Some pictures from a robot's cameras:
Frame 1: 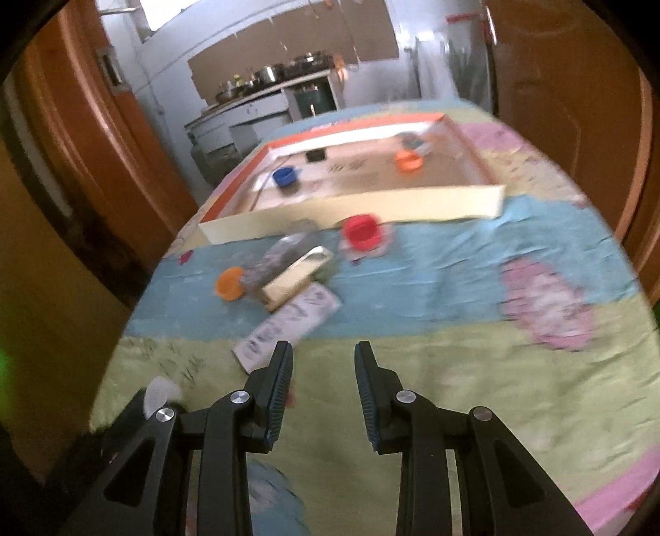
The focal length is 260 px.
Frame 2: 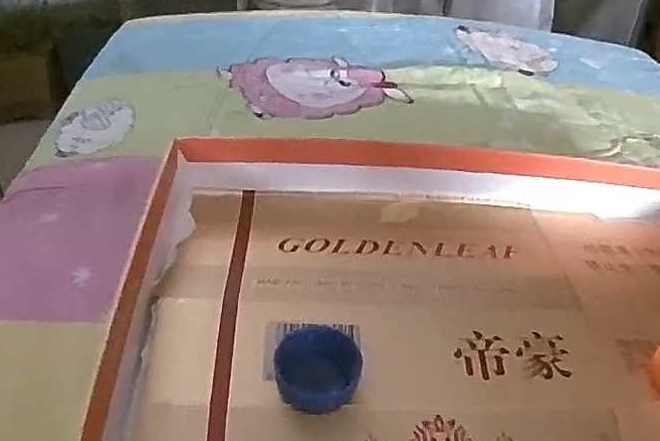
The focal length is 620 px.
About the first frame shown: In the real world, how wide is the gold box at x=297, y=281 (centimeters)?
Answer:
2.1 cm.
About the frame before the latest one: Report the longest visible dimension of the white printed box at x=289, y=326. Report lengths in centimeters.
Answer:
7.6 cm.
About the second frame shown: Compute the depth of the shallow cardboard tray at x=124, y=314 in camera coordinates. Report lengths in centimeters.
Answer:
21.4 cm.
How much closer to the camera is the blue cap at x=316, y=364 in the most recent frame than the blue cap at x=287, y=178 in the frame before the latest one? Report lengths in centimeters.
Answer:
7.5 cm.
